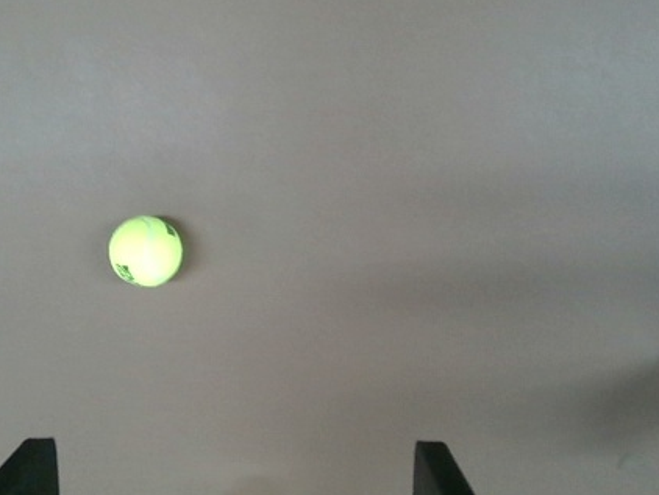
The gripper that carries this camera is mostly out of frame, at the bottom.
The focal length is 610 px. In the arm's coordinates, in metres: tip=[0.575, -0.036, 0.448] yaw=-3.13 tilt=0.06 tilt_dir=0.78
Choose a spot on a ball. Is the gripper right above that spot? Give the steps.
Ball: pixel (146, 244)
Going straight down, the gripper lands at: (281, 252)
Gap right in the picture ≈ -0.124 m
Gap up in the picture ≈ 0.016 m
Picture right, in the arm's axes = (cos(yaw), sin(yaw)) = (cos(-3.13), sin(-3.13)) = (-1.000, -0.012)
Picture up, in the arm's axes = (-sin(yaw), cos(yaw)) = (0.012, -1.000)
Move = gap right × picture right + gap up × picture up = -0.124 × (-1.000, -0.012) + 0.016 × (0.012, -1.000) = (0.124, -0.015) m
Target = tip + move = (0.575, -0.036) + (0.124, -0.015) = (0.699, -0.051) m
Length of the move = √(0.124² + (-0.015)²) = 0.125 m
Lined up (within 0.02 m)? 0.125 ≥ 0.02, so no
